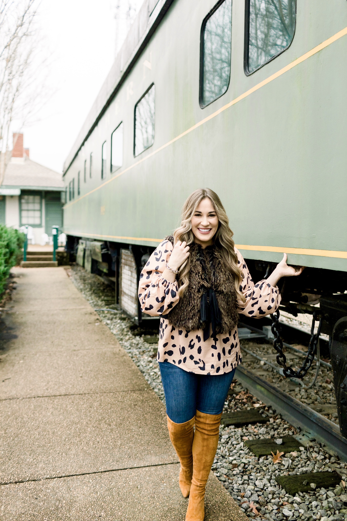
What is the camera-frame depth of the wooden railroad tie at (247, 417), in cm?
338.5
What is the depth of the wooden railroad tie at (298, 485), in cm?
253.9
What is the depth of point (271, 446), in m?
2.962
